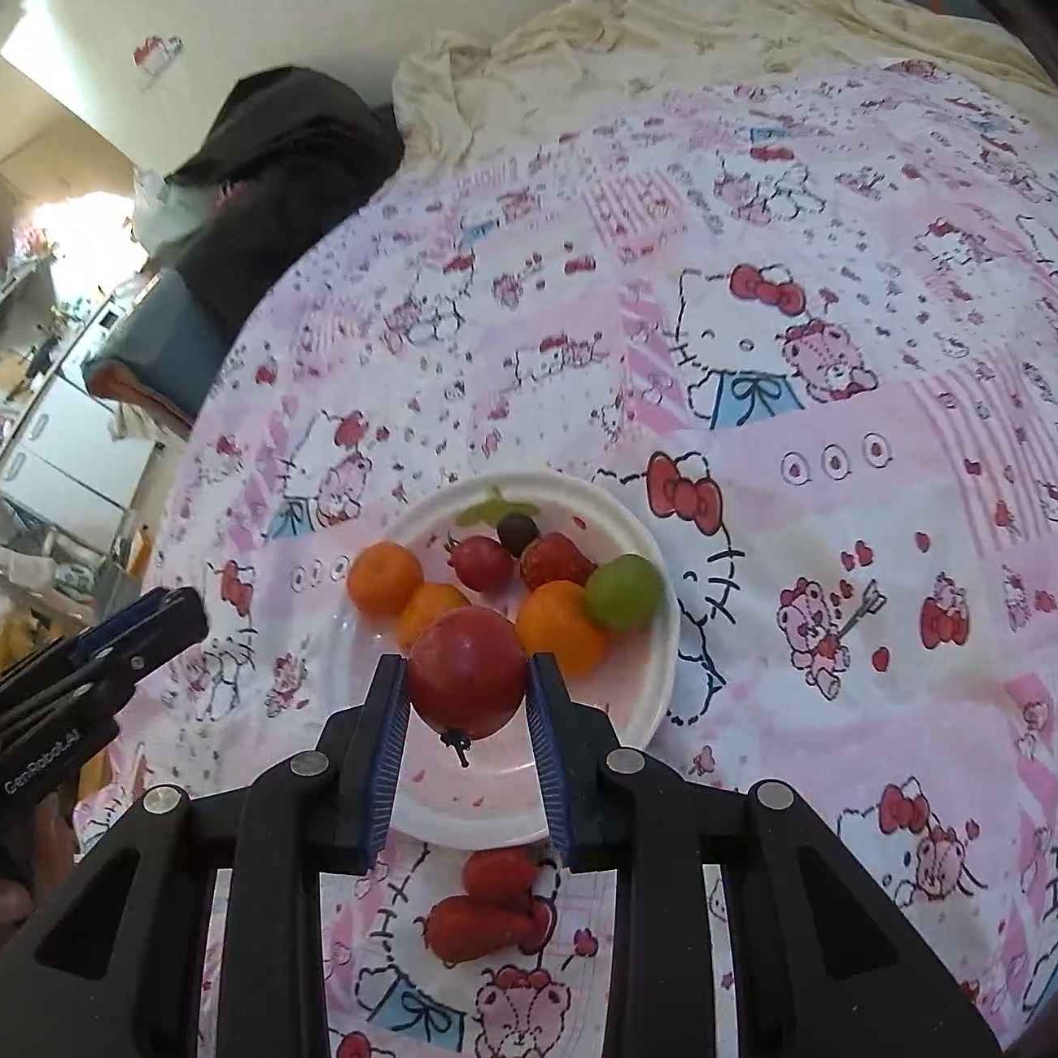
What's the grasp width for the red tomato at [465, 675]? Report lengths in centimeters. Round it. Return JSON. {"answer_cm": 3}
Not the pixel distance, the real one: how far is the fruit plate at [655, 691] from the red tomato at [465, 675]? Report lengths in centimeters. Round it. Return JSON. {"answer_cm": 12}
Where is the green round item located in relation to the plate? The green round item is on the plate.
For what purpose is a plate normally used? Holding or serving food
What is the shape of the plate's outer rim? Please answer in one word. Round
